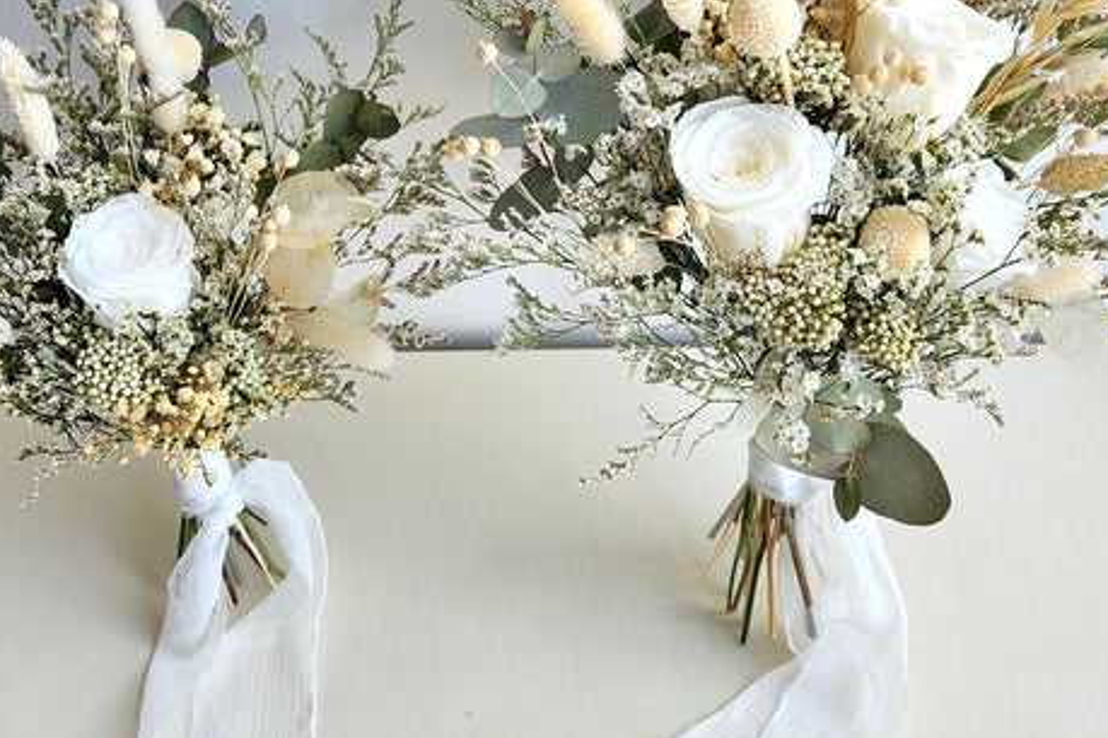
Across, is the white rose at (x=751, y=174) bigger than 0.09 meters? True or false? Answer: False.
